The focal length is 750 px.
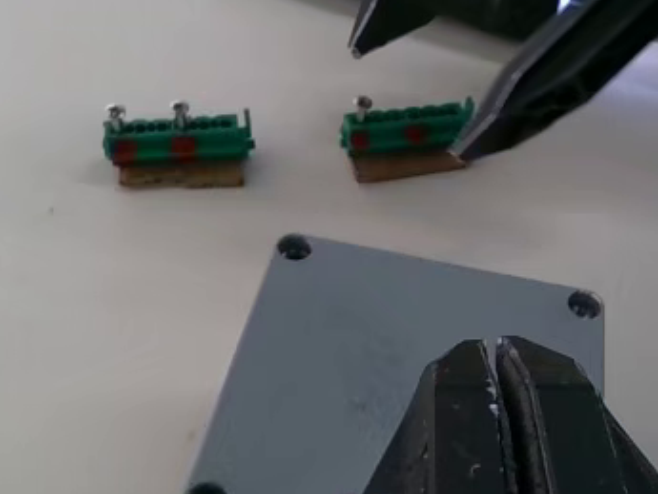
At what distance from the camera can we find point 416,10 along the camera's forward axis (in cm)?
28.1

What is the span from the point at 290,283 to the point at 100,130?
0.142 m

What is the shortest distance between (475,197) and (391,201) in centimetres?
3.0

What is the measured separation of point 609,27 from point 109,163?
16.9 cm

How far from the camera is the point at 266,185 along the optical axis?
0.263 meters

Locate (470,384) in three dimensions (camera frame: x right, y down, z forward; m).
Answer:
(0.015, 0.014, 0.076)

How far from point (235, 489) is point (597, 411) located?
0.082 metres

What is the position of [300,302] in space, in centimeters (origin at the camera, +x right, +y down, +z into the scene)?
(-0.6, 1.2, 16.3)

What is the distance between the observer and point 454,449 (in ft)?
0.219

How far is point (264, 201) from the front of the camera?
0.848 ft

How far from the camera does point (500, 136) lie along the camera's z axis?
0.217 m

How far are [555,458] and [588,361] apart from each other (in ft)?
0.298

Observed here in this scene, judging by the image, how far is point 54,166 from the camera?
26.6 centimetres

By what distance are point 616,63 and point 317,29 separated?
0.487 ft

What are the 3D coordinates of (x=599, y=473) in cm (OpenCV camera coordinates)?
(2.4, 2.0, 6.2)

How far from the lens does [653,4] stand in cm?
19.9

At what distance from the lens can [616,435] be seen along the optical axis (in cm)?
6.7

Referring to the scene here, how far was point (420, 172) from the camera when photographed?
266 mm
